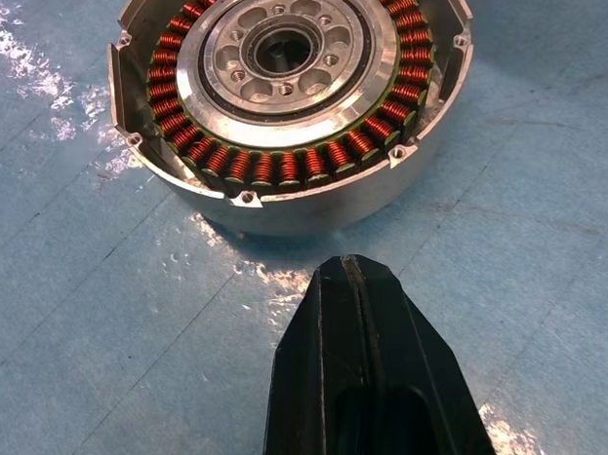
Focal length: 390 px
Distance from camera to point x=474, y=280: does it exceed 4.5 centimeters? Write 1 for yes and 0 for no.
1
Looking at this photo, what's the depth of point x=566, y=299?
0.101 meters.
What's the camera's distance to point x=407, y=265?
0.111 meters.
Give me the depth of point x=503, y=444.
0.093 meters.
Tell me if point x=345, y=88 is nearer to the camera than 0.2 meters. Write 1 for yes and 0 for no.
1
